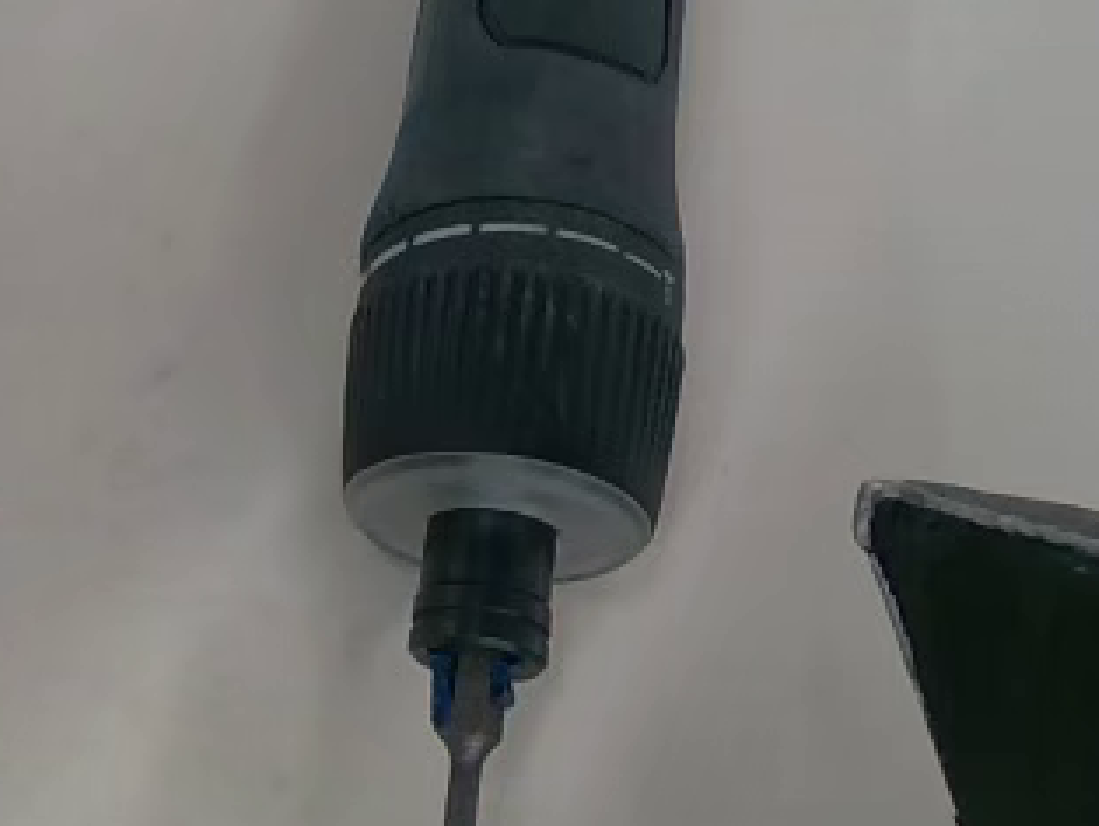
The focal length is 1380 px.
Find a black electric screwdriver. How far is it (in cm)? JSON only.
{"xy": [516, 355], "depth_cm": 13.2}
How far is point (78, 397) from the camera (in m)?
0.156
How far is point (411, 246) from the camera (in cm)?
14.2
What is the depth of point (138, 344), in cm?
16.1
